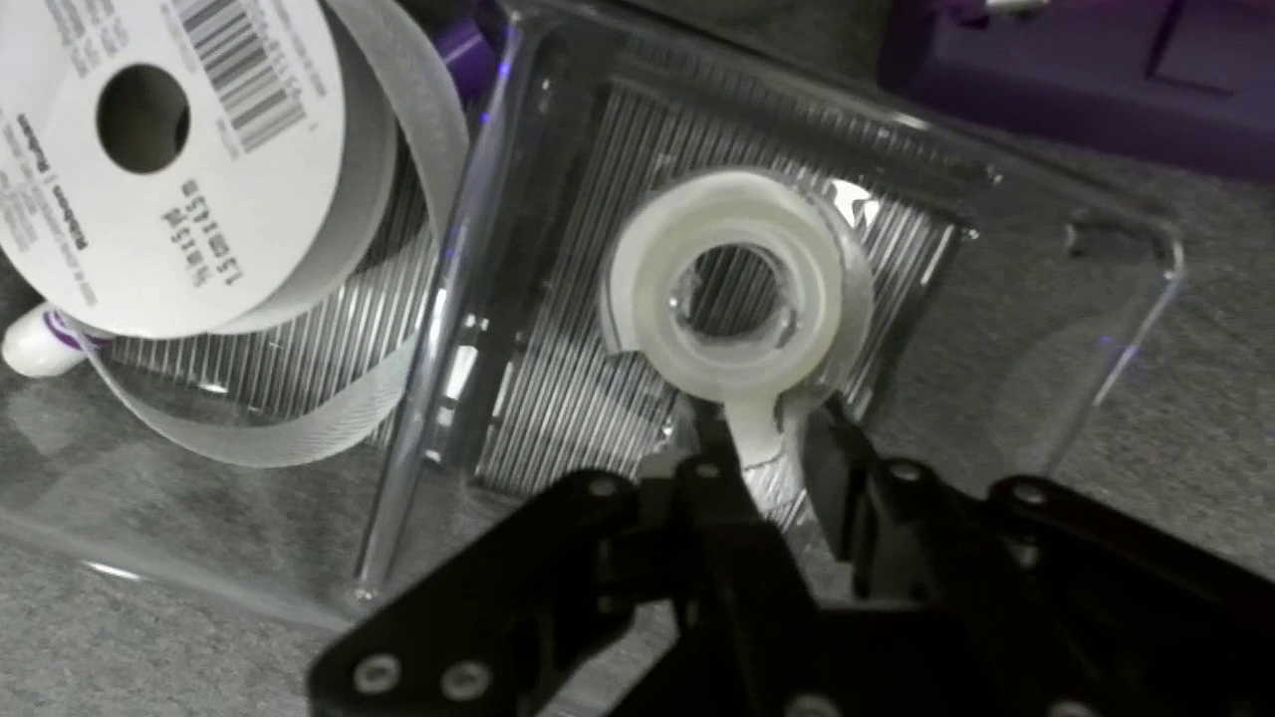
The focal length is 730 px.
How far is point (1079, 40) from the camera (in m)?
0.123
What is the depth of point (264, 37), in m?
0.126
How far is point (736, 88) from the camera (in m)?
0.153
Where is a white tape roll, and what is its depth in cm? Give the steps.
Pixel: (732, 207)
Edge pixels: (637, 211), (817, 368)
Size in the image = √((817 - 637)² + (368 - 211)²) = 239 px
Physical size ≈ 5.3 cm
Distance from the camera = focal length × physical size / size in the image = 730 × 5.3 / 239 = 16.2 cm
